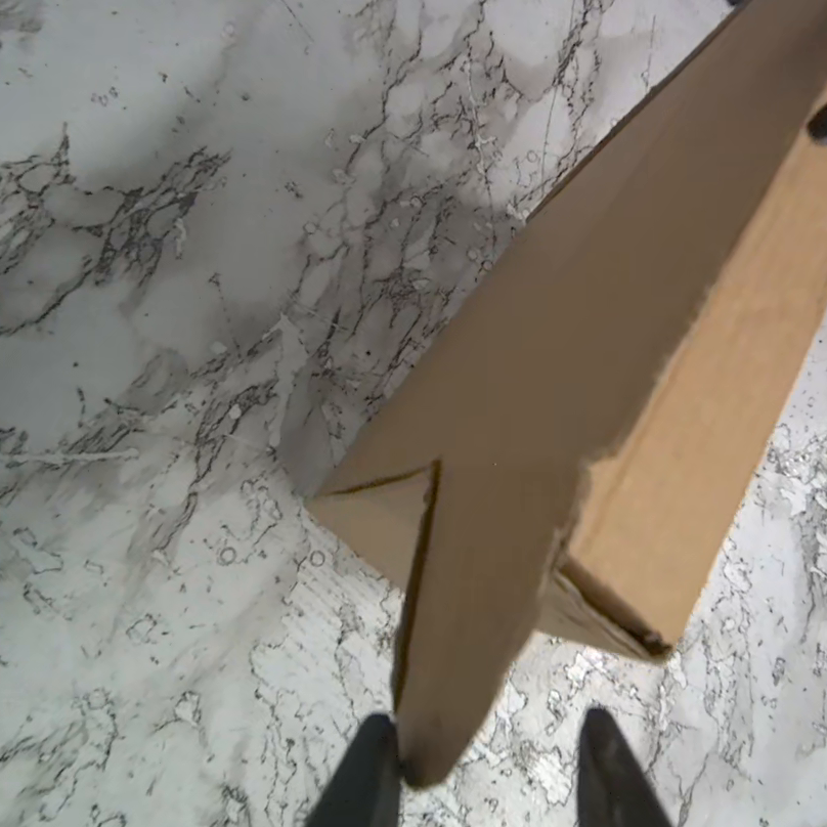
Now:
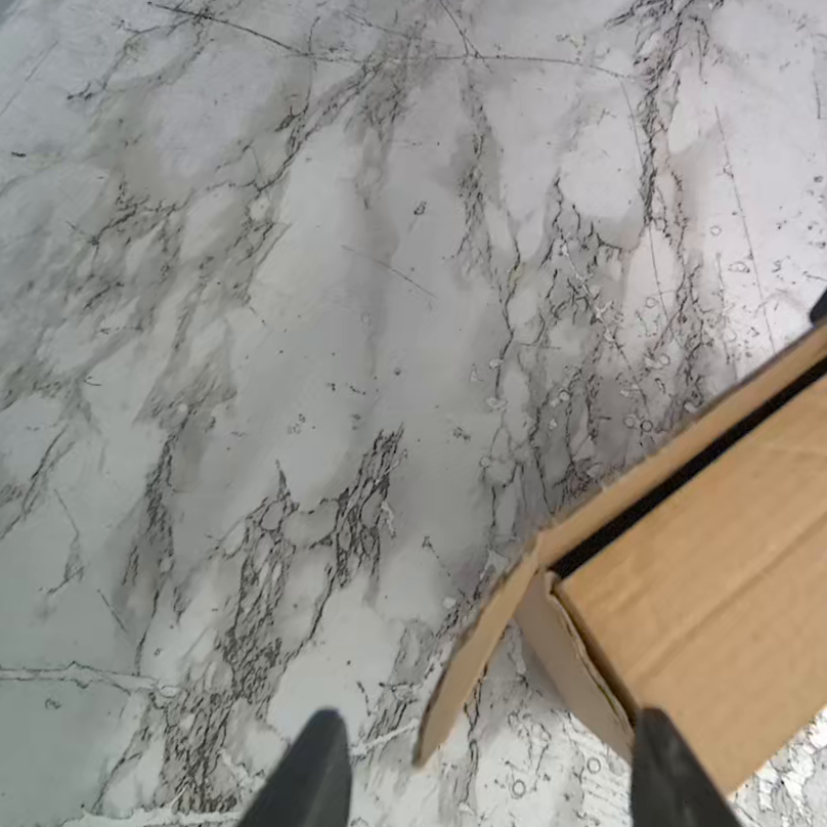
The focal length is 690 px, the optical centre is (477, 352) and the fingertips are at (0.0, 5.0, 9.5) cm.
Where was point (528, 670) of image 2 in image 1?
[282, 447]
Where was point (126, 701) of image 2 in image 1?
out of view
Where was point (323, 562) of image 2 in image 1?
[84, 250]
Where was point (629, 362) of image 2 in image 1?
[492, 201]
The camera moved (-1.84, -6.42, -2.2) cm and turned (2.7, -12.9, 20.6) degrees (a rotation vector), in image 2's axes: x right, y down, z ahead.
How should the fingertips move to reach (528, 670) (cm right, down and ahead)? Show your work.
Same point in image 1: (282, 447)
Lens distortion: small, but non-square pixels can throw off triangulation
Depth ≈ 27.7 cm
Right of the camera ≈ 2.0 cm
Down from the camera ≈ 12.0 cm
From the fingertips = (right, down, depth) − fingertips = (2.0, 12.0, 27.7) − (0.0, 5.0, 9.5) = (2.0, 7.0, 18.2) cm
Between the fingers? no
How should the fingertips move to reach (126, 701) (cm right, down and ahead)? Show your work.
Same point in image 1: out of view, so can't triangulate
Depth ≈ 27.2 cm
Right of the camera ≈ -13.9 cm
Down from the camera ≈ 12.9 cm
From the fingertips = (right, down, depth) − fingertips = (-13.9, 12.9, 27.2) − (0.0, 5.0, 9.5) = (-13.9, 7.9, 17.7) cm
Between the fingers? no
